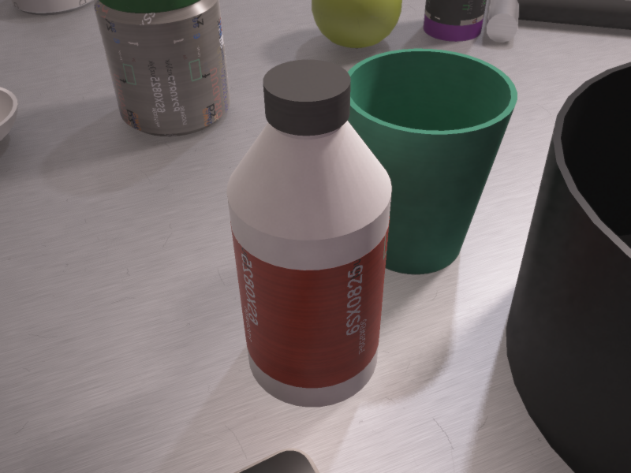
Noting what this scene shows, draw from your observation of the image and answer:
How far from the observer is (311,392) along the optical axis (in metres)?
0.29

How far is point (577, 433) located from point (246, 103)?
0.34 meters

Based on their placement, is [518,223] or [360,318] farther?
[518,223]

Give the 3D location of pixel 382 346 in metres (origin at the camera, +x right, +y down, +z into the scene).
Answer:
(0.034, 0.055, 0.319)

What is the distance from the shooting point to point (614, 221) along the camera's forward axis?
0.36 metres

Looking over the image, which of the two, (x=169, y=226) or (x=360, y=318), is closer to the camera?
(x=360, y=318)

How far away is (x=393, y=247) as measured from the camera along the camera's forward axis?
344 millimetres

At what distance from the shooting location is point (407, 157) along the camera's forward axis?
0.29 metres

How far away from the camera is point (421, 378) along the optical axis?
11.99 inches

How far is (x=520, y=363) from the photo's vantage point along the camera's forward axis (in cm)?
29.1

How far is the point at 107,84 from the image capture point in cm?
52.4

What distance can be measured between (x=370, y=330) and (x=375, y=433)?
0.155 ft

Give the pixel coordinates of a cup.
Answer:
(426, 159)

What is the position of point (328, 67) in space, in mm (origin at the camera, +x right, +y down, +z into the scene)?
(5, -60, 225)

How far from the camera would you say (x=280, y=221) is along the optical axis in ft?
0.74

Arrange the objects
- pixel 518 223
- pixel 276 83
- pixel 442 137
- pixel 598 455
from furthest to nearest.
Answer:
1. pixel 518 223
2. pixel 442 137
3. pixel 598 455
4. pixel 276 83

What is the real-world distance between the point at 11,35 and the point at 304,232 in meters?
0.50

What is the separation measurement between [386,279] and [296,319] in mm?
112
